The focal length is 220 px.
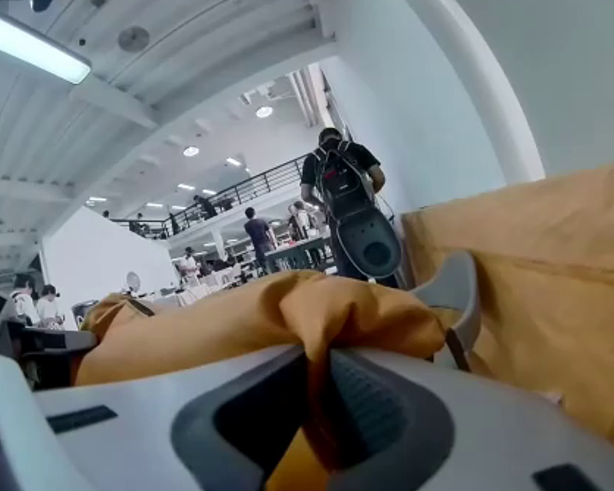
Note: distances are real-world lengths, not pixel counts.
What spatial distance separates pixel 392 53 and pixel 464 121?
1.892ft

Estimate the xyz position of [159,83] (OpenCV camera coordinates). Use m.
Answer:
(-1.412, -1.509, 1.560)

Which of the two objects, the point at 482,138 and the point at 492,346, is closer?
the point at 482,138

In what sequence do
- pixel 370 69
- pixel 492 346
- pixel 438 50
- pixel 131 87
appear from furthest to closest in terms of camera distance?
pixel 131 87
pixel 370 69
pixel 492 346
pixel 438 50

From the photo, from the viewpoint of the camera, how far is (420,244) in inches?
54.55

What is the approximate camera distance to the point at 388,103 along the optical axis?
3.855 feet

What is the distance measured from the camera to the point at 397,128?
1216 mm

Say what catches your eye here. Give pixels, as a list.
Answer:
- pillow (298,452)

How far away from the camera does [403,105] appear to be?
996 mm

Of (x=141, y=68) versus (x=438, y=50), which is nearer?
(x=438, y=50)

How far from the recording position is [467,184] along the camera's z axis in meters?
0.732

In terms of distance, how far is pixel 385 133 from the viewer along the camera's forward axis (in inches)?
57.24

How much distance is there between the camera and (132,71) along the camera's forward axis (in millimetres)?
1280

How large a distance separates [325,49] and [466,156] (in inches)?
69.46

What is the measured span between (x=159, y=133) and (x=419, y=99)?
2.416 metres

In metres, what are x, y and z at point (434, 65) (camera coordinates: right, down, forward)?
(0.469, -0.665, 0.599)

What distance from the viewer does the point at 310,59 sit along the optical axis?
1682 mm

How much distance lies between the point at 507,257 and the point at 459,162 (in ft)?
1.355
